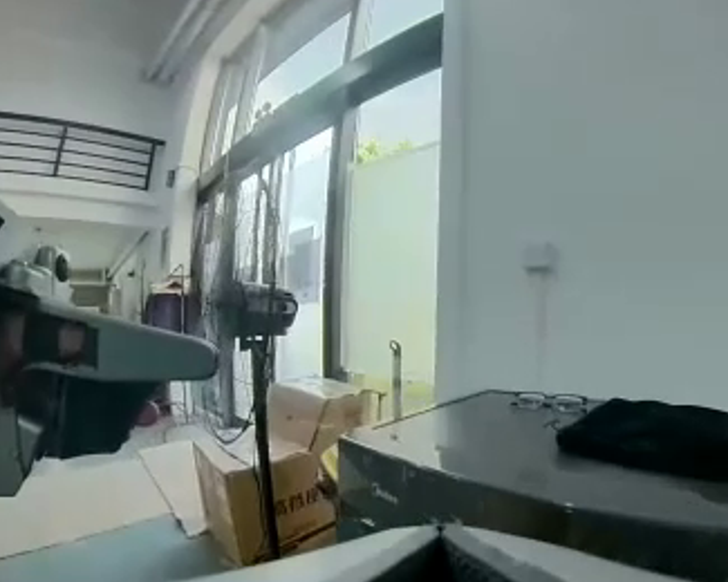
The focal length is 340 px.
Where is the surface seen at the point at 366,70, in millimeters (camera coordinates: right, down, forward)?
(-33, -1373, 2012)

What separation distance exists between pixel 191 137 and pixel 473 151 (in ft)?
12.871

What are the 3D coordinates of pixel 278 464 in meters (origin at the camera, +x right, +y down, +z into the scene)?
(-0.350, 0.648, 1.197)

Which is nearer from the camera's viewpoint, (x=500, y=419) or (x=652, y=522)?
(x=652, y=522)

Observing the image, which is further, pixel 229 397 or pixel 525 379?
pixel 229 397

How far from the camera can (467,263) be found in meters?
1.123

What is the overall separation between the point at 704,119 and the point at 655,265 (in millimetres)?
461

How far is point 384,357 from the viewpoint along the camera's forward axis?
1.738m

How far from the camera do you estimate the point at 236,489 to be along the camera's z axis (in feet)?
3.544

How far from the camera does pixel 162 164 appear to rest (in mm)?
4394

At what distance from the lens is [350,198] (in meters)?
2.092

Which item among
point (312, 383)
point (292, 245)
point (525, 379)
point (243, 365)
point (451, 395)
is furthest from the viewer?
point (243, 365)

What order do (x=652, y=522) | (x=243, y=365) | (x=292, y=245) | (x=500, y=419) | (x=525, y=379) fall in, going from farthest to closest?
(x=243, y=365) → (x=292, y=245) → (x=525, y=379) → (x=500, y=419) → (x=652, y=522)

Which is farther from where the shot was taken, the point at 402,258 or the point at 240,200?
the point at 240,200

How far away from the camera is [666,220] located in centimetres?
68.8

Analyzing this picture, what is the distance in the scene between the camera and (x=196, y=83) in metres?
3.957

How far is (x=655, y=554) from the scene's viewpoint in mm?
146

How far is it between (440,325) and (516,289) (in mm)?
300

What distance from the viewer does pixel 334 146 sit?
215.7 cm

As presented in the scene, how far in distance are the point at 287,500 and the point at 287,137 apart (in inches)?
97.36

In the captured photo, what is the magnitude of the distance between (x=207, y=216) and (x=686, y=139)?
4.159 m

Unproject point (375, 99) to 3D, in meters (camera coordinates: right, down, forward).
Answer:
(0.034, -1.210, 2.081)

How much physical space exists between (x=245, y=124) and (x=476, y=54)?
279.4 centimetres
